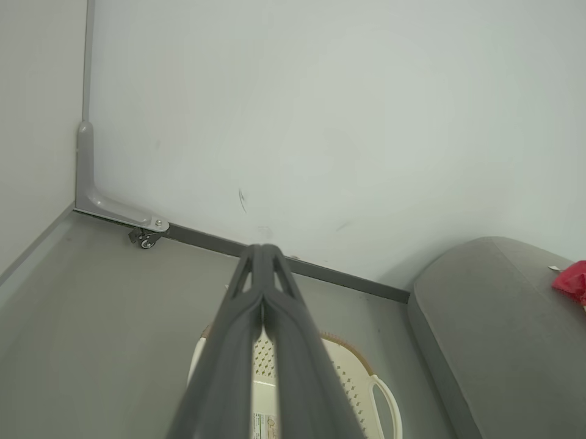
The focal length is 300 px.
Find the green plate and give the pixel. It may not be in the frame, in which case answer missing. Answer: missing
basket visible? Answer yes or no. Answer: Yes
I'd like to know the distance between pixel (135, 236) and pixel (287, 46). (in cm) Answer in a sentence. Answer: Pixel (135, 236) and pixel (287, 46) sit about 49.8 cm from each other.
